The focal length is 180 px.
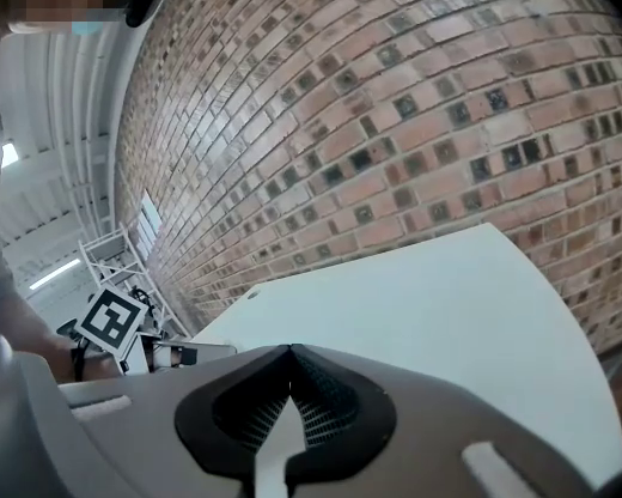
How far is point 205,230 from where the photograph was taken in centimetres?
78.6

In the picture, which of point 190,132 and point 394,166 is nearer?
point 394,166

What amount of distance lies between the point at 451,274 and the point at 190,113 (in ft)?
3.125

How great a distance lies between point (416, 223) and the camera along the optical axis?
0.405m

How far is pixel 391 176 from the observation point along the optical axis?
1.275ft

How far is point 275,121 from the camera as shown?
0.439 m

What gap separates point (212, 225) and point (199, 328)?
1.497 meters

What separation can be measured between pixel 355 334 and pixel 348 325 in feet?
0.097

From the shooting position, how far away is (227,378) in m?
0.060

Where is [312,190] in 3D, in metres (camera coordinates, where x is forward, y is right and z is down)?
(0.485, 0.006, -0.159)

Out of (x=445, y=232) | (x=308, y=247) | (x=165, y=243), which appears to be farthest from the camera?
(x=165, y=243)

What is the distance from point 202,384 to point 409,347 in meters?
0.218

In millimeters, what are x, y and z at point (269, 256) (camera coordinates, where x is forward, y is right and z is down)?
(662, -154, 29)

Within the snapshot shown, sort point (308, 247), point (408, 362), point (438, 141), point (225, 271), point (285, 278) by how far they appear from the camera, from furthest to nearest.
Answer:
point (225, 271), point (285, 278), point (308, 247), point (438, 141), point (408, 362)

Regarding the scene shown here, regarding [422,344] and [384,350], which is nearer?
[422,344]

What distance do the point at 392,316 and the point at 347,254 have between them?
0.925ft

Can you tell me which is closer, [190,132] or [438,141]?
[438,141]

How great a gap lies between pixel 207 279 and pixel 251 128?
0.891 meters

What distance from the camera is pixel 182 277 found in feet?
3.954

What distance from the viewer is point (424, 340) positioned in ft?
0.605

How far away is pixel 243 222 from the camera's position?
0.648 meters

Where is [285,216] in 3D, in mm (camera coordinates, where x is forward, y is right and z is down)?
(556, -79, -104)

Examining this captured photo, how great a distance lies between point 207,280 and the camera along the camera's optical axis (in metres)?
1.001
